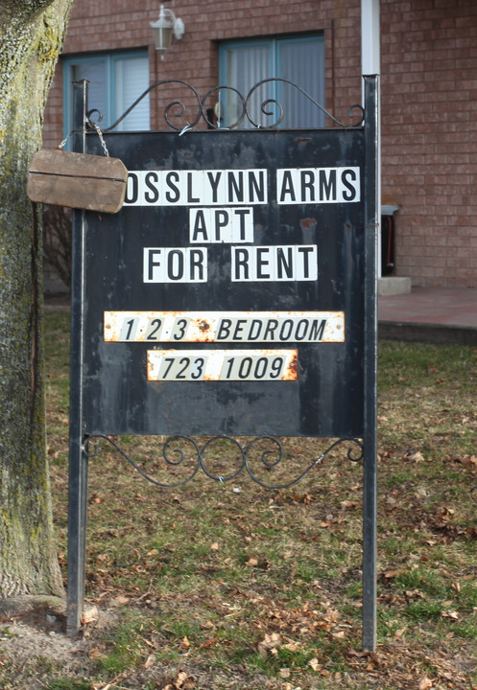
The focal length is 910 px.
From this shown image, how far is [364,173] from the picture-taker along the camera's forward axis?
3232mm

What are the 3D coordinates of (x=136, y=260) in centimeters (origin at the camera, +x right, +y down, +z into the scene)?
(-37, -31, 334)

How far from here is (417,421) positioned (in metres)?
6.40

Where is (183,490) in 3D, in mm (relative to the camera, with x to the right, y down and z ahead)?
(-314, 834, 5234)

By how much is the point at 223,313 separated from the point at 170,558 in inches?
57.9

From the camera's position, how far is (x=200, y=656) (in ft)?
10.9

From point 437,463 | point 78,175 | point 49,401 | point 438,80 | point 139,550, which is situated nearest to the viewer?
point 78,175

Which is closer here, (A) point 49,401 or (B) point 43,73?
(B) point 43,73

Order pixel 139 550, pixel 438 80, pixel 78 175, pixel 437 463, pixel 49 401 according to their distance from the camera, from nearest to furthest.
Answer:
pixel 78 175 < pixel 139 550 < pixel 437 463 < pixel 49 401 < pixel 438 80

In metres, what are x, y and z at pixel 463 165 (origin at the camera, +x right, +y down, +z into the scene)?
(3.06, -2.45, 12.42)

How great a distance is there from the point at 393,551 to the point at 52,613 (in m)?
1.62

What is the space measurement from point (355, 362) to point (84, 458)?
42.0 inches

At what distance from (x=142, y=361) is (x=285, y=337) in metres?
0.53

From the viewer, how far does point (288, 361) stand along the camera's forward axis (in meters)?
3.31

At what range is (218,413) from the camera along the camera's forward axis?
336cm

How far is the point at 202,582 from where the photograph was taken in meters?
3.99

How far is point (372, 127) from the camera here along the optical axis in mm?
3178

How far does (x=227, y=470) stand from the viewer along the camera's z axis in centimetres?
552

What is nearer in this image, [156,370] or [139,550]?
[156,370]

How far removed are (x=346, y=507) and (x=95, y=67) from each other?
40.4 ft

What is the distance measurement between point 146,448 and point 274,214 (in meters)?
3.07

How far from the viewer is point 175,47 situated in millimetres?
14477
